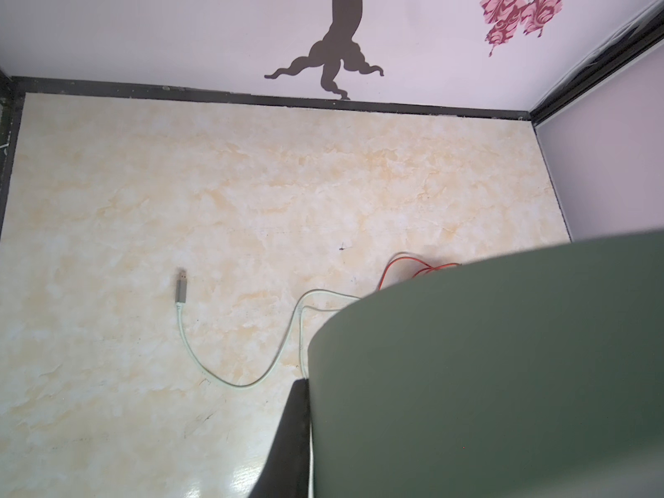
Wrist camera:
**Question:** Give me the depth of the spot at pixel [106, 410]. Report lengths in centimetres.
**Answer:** Looks like 38.0 cm.

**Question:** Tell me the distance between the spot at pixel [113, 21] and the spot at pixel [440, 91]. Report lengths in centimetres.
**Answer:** It comes to 65.9 cm.

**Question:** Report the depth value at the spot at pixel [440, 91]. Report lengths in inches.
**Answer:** It's 26.5 in away.

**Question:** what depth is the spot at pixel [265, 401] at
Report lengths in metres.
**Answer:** About 0.440 m from the camera.

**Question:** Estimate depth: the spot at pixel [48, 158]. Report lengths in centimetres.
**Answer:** Approximately 42.1 cm.

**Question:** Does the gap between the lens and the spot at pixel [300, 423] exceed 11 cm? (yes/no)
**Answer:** no

